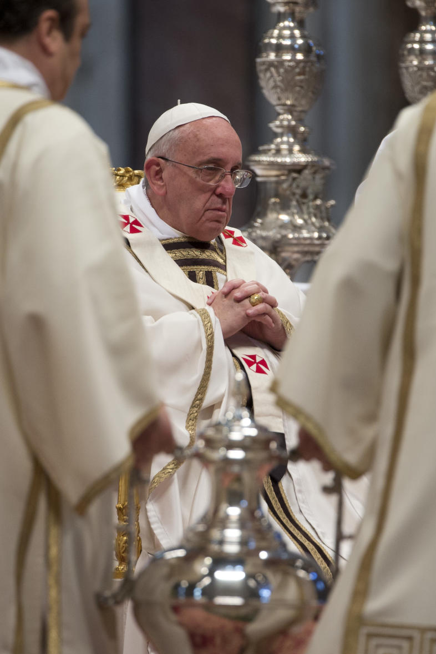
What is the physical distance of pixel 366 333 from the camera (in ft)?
17.4

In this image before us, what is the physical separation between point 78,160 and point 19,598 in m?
0.92

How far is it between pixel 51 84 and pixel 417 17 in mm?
13989

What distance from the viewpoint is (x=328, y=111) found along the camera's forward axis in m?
18.6

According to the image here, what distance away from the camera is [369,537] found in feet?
16.9

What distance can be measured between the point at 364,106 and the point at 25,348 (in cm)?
1374

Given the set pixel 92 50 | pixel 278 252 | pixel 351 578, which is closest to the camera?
pixel 351 578

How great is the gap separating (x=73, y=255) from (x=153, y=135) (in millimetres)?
4343

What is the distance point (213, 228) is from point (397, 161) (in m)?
4.08

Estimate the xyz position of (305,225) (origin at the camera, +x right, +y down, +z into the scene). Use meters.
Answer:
(0.41, -0.48, 12.35)

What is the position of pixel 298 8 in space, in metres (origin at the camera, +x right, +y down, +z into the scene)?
(0.39, -1.54, 12.56)

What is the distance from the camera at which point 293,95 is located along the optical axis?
41.2 feet

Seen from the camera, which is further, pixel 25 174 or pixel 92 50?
pixel 92 50

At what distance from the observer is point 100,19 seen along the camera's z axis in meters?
18.5

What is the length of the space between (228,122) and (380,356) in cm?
416

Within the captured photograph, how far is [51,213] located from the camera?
5.29 meters

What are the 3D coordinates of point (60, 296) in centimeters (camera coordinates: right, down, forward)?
(-32, -6, 524)

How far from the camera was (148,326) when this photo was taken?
8.73m

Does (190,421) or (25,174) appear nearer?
(25,174)

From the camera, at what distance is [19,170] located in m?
5.34

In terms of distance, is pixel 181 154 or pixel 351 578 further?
pixel 181 154

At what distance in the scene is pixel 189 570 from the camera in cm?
557

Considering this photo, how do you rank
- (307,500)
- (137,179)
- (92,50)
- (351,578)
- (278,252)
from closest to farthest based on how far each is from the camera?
(351,578)
(307,500)
(137,179)
(278,252)
(92,50)
